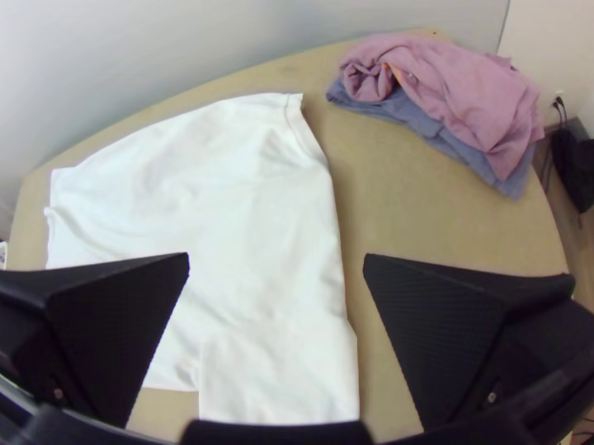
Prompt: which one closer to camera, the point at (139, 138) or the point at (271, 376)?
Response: point at (271, 376)

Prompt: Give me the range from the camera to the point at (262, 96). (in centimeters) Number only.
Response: 39.0

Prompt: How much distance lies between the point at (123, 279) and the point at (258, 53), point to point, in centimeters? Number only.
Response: 54.6

